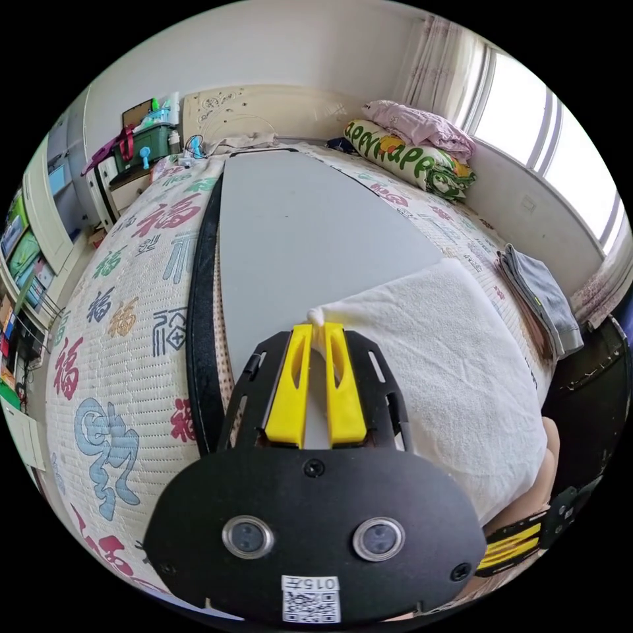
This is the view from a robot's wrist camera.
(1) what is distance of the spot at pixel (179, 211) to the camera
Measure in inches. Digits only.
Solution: 14.8
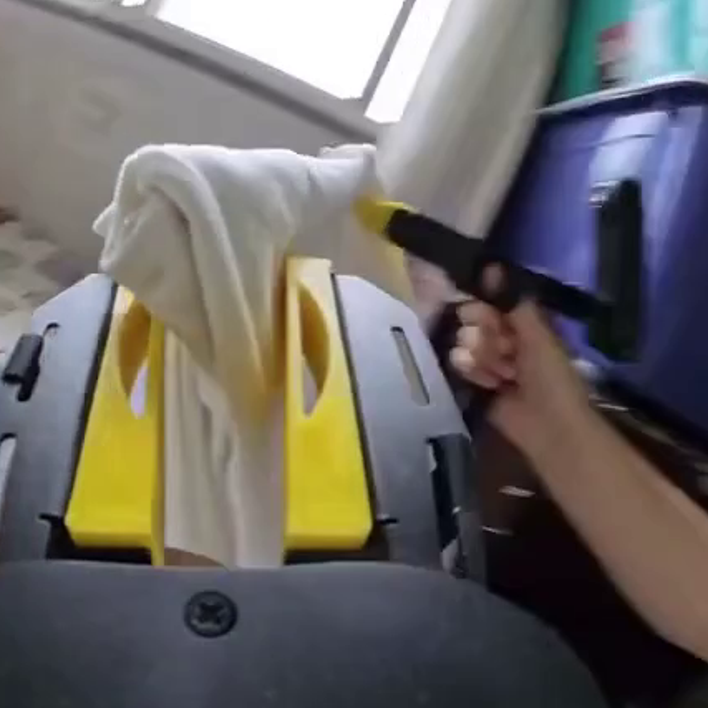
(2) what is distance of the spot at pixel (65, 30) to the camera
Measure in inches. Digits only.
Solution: 28.8
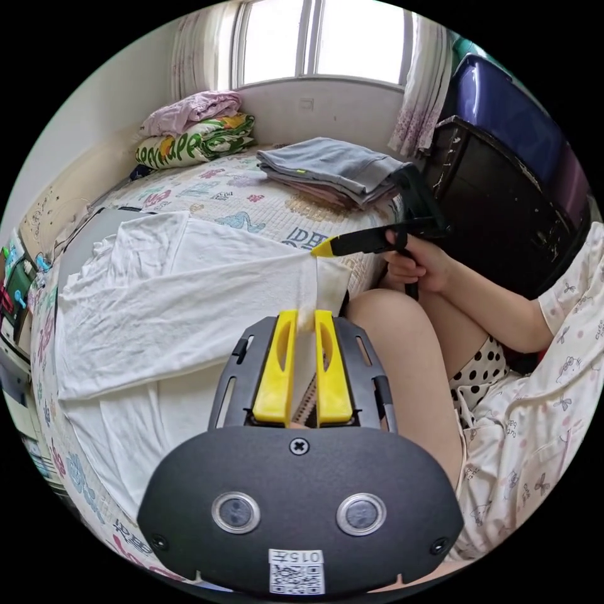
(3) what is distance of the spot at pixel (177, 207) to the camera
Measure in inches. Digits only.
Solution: 17.6
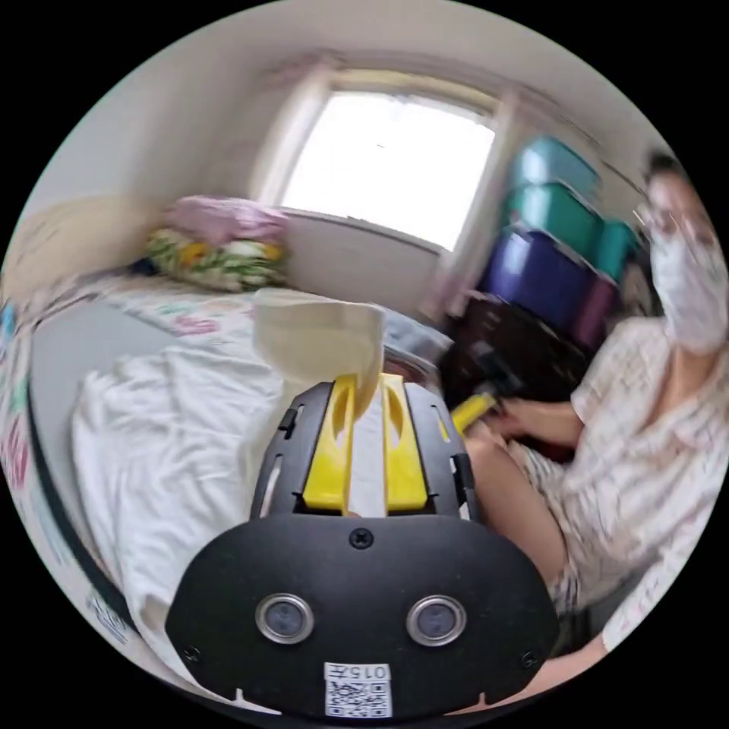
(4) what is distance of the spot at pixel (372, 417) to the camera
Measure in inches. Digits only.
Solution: 19.8
